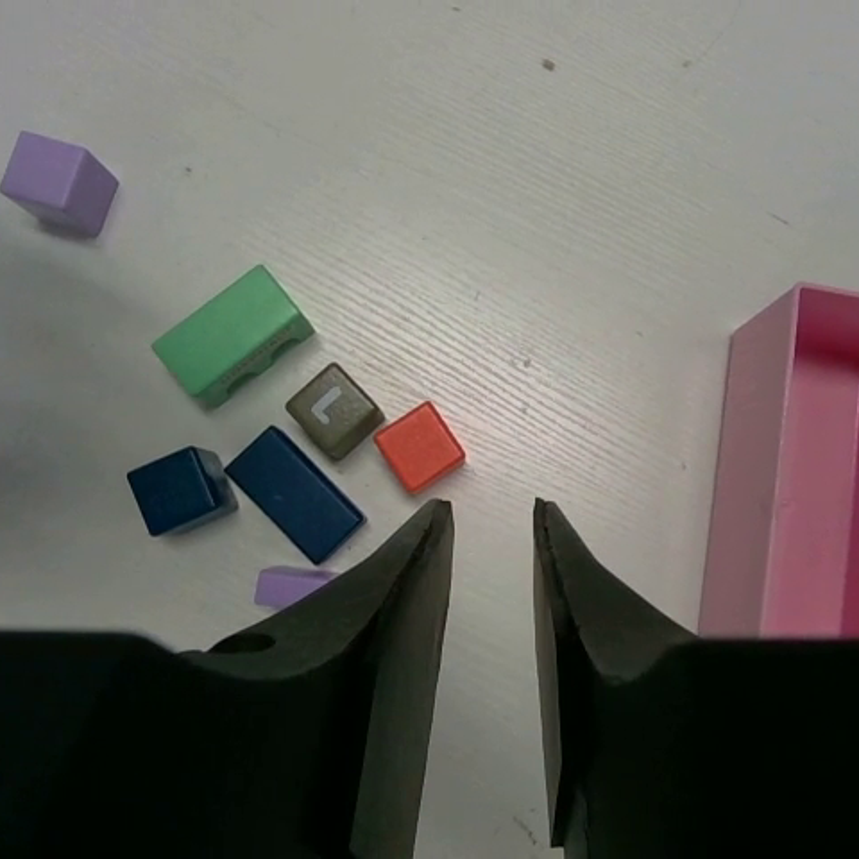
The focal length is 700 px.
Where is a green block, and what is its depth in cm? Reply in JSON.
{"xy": [231, 339], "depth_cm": 30.0}
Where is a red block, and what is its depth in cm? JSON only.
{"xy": [419, 446], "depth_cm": 30.2}
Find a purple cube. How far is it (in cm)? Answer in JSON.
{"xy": [52, 178], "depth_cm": 30.1}
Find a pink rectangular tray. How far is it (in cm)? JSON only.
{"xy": [829, 541], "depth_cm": 33.9}
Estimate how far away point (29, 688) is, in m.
0.032
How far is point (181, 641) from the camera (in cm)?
31.1
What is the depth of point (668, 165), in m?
0.359
